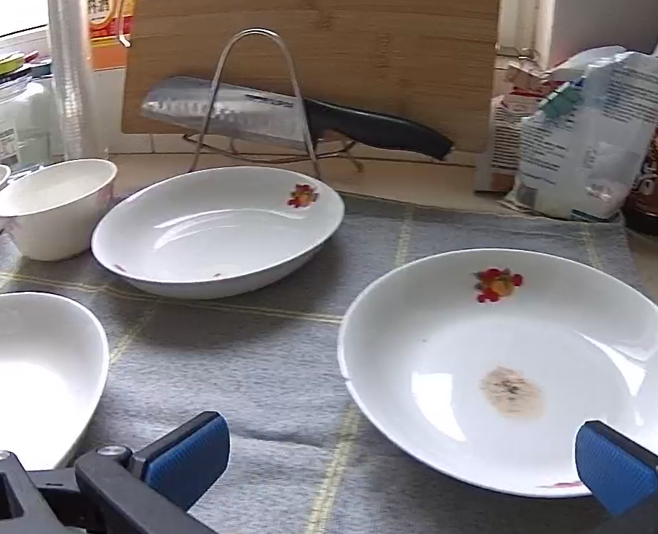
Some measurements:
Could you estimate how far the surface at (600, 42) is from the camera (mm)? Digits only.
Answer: 436
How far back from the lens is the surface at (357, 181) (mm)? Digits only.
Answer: 502
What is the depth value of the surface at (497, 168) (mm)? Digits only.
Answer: 460
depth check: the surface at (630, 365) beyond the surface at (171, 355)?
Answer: nope
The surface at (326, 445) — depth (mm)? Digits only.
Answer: 235
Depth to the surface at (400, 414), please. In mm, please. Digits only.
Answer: 231
